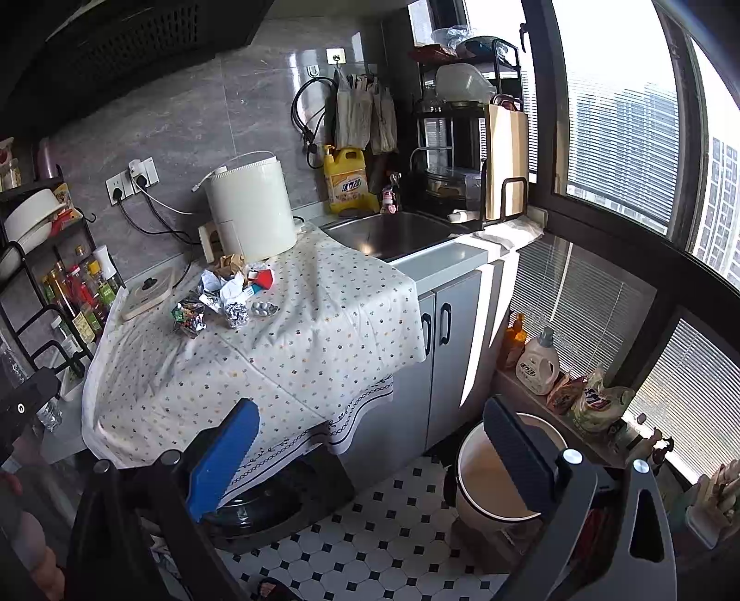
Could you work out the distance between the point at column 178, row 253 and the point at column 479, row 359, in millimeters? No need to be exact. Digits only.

1052

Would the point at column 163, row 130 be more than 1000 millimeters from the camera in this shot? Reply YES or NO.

NO

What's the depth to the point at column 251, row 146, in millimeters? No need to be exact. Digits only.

721

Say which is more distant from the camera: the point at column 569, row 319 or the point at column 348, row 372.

point at column 569, row 319

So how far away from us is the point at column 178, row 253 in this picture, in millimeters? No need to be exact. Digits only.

758

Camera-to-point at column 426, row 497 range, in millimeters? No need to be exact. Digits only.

988

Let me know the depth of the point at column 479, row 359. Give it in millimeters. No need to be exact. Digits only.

885

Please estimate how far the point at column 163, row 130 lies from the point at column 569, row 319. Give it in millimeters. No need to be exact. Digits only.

1414

